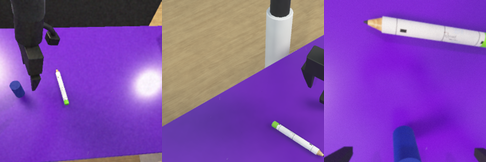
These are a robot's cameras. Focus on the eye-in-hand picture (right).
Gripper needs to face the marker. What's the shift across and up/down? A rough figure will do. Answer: 0.02 meters to the right and 0.11 meters up to line up with the marker.
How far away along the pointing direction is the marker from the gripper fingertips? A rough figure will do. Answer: I'd say 0.05 meters.
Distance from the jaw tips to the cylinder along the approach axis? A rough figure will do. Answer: The cylinder is 0.04 meters ahead.
